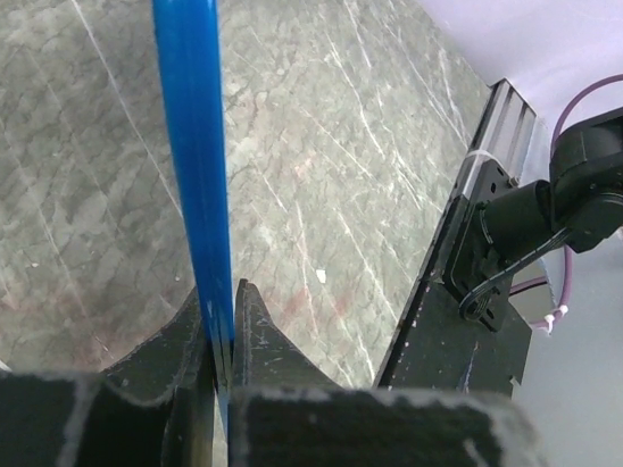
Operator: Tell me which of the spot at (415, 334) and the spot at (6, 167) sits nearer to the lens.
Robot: spot at (6, 167)
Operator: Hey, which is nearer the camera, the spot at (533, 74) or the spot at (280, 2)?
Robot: spot at (280, 2)
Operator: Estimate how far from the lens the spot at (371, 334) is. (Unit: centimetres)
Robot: 35.3
